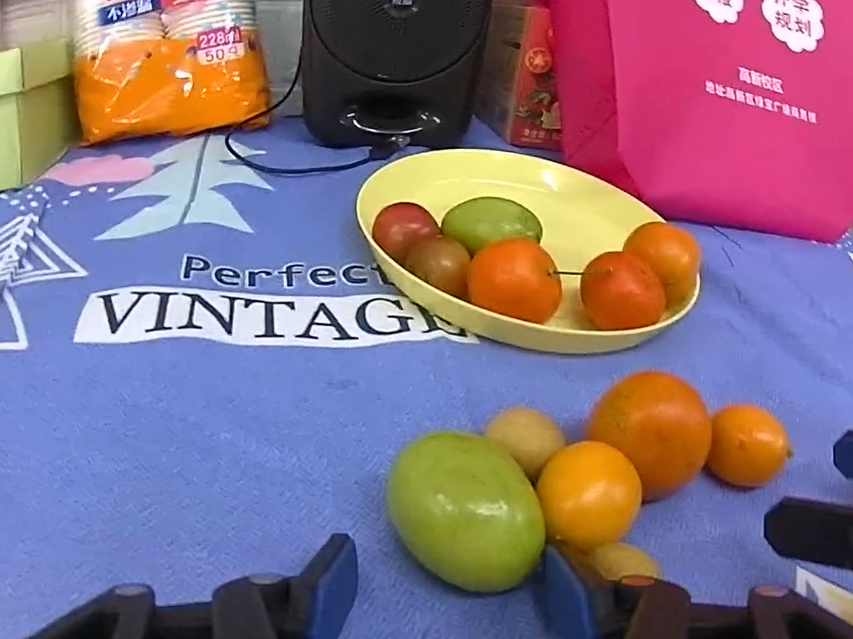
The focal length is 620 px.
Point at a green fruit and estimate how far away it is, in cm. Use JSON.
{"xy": [462, 507], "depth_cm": 15.4}
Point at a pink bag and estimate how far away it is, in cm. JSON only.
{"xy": [715, 41], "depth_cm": 36.0}
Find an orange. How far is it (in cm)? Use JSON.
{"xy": [651, 414], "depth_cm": 18.7}
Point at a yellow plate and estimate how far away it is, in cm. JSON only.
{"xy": [587, 216], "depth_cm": 37.1}
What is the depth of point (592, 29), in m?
0.34
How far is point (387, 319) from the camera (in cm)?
26.5
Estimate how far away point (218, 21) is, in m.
0.36
